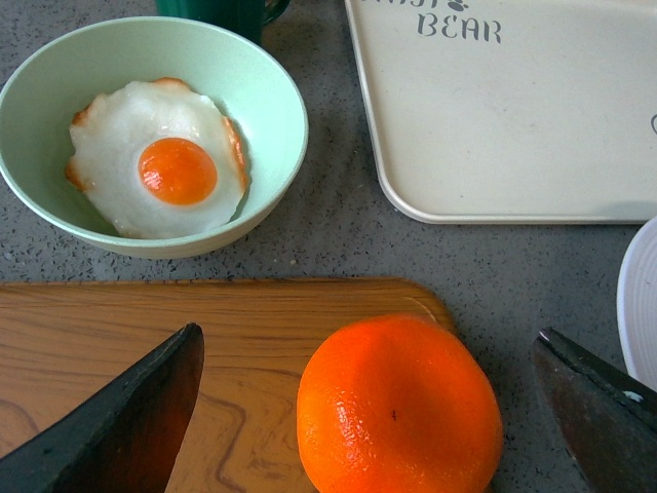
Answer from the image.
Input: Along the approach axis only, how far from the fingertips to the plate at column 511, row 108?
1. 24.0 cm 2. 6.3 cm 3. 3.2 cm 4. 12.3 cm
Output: 1
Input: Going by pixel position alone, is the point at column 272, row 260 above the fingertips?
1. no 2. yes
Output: 2
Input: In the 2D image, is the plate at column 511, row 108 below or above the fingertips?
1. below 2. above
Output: 2
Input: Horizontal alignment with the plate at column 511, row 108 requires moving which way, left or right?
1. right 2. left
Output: 1
